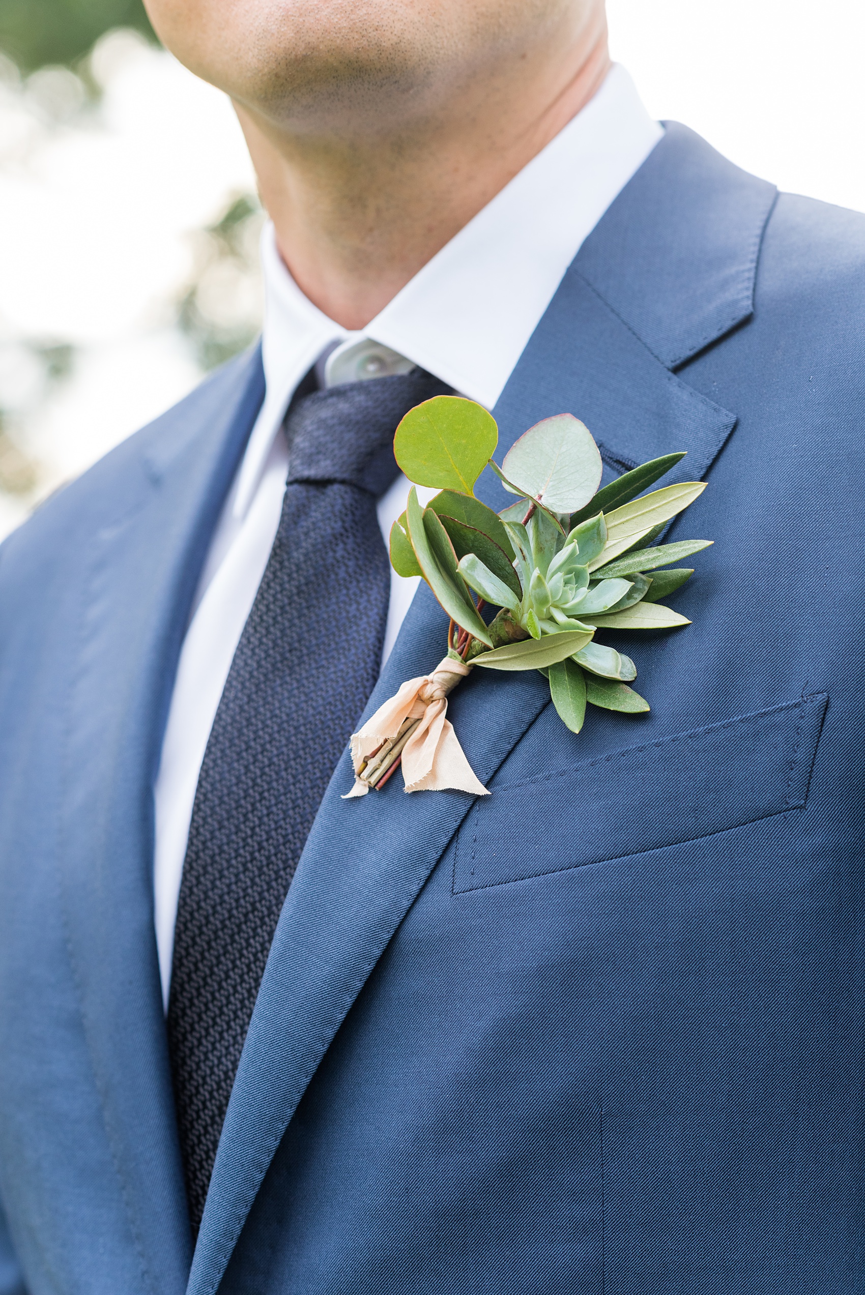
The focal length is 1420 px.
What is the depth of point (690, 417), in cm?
36.4
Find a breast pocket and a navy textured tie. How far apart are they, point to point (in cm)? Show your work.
Breast pocket: pixel (642, 797), depth ≈ 33.7 cm
Navy textured tie: pixel (279, 738), depth ≈ 40.4 cm
Offset in the image plane ≈ 9.4 cm
Depth offset = 40.4 − 33.7 = 6.7 cm
Straight-line distance = √(offset in the image plane² + depth offset²) = √(9.4² + 6.7²) = 11.5 cm
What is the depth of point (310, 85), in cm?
40.7
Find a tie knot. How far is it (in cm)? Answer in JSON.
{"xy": [354, 429], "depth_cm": 43.2}
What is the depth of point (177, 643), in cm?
46.2
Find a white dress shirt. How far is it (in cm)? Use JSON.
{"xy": [426, 332], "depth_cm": 42.3}
